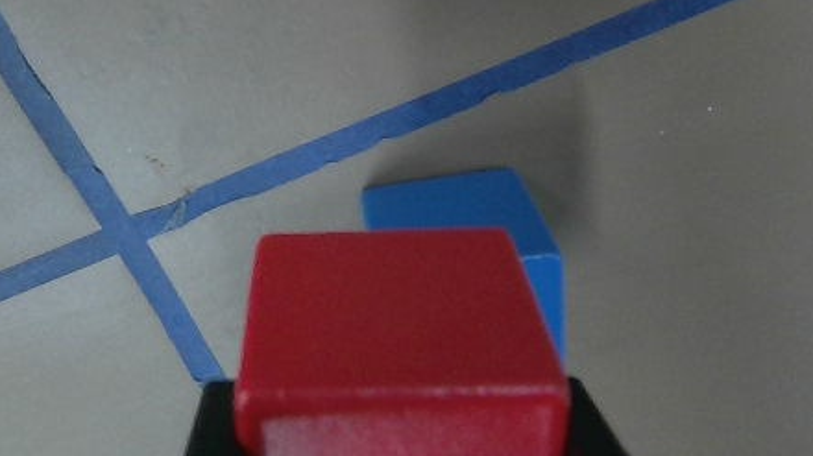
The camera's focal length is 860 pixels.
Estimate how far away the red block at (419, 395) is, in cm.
12.5
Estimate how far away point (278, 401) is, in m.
0.124
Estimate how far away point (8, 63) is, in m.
0.245
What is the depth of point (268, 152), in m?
0.260
